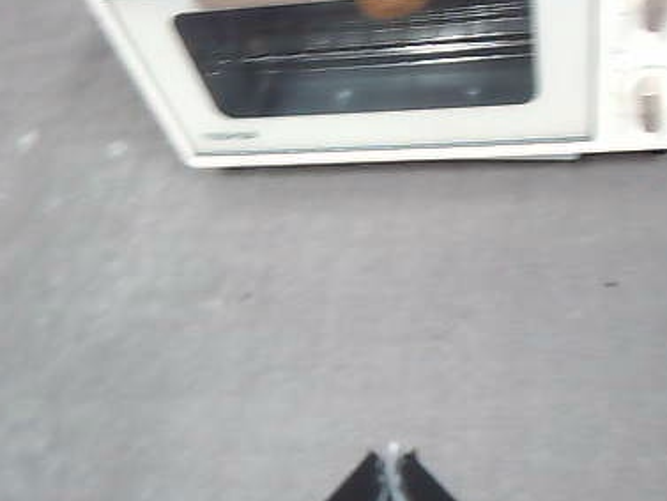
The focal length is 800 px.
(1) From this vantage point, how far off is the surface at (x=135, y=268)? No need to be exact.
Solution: 24 inches
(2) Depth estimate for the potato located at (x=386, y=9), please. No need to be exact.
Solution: 19 inches
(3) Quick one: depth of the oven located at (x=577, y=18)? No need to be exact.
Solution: 18 inches
